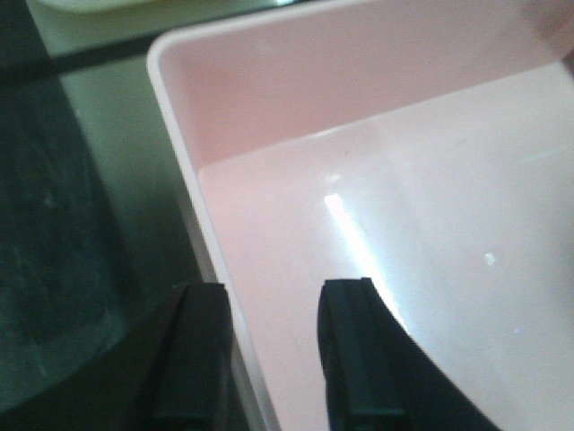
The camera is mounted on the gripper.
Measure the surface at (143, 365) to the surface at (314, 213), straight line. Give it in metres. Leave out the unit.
0.200
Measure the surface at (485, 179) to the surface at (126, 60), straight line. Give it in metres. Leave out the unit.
0.251
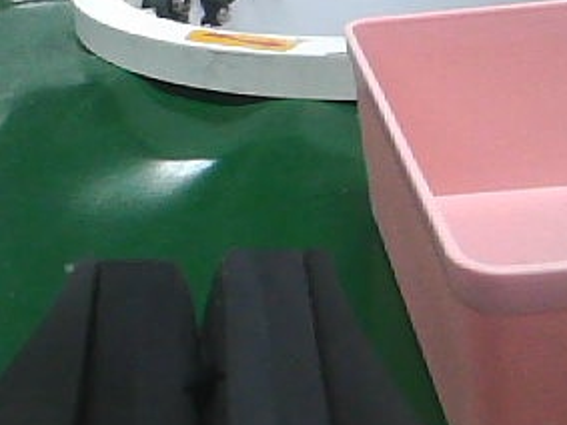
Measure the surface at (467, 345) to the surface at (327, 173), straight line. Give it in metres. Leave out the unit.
0.265
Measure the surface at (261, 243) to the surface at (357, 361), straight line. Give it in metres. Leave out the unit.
0.394
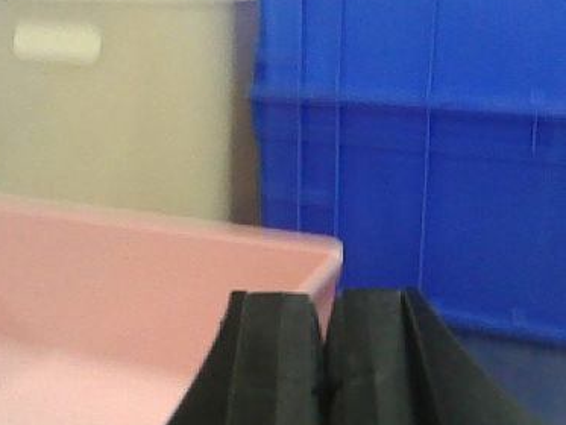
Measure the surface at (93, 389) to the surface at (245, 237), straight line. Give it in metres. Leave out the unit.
0.138
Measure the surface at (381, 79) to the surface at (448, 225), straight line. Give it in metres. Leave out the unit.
0.111
